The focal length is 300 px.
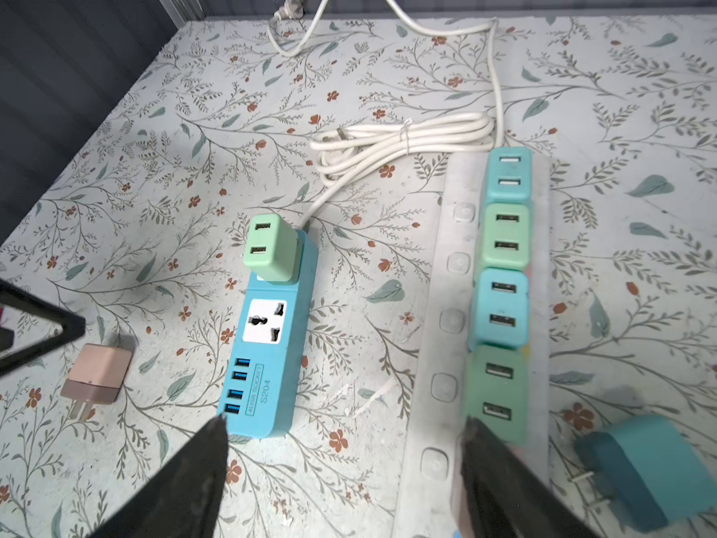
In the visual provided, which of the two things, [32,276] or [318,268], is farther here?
[32,276]

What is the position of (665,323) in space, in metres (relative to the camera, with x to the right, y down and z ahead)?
(0.208, 0.035, 0.216)

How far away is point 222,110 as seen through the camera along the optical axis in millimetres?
419

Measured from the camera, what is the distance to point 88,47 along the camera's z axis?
18.27 inches

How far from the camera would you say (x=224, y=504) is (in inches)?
8.98

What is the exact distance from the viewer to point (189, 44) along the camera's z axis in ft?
1.687

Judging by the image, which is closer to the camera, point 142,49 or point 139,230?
point 139,230

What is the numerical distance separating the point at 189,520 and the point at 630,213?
32.7cm

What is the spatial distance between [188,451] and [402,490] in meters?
0.151

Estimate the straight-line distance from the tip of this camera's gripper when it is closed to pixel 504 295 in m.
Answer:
0.119

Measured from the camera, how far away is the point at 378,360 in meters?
0.246

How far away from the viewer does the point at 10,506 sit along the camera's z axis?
0.260m

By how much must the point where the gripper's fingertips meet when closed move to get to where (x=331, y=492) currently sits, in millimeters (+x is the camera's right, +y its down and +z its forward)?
(-14, 100, 122)

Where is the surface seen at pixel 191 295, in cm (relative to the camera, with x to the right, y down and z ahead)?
(-17.5, 2.6, 30.7)

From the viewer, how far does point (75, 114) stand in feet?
1.541

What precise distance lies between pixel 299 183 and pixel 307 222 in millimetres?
53

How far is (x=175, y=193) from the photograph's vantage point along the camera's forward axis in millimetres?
374

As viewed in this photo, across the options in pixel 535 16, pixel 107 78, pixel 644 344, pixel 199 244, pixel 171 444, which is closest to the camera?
pixel 644 344

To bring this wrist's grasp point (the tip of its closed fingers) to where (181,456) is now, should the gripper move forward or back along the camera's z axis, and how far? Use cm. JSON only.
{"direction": "back", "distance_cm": 2.0}

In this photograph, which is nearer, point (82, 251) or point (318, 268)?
point (318, 268)

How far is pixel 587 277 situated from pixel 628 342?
0.048 metres

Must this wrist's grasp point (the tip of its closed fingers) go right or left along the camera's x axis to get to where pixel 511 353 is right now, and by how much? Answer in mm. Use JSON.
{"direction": "right", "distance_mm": 83}

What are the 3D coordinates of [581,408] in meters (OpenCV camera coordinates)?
(0.146, 0.086, 0.208)

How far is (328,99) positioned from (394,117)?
0.095 meters

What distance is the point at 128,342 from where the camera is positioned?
30.2 centimetres

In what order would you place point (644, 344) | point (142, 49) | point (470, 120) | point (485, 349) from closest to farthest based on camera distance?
point (485, 349), point (644, 344), point (470, 120), point (142, 49)

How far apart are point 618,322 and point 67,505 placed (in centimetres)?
46.0
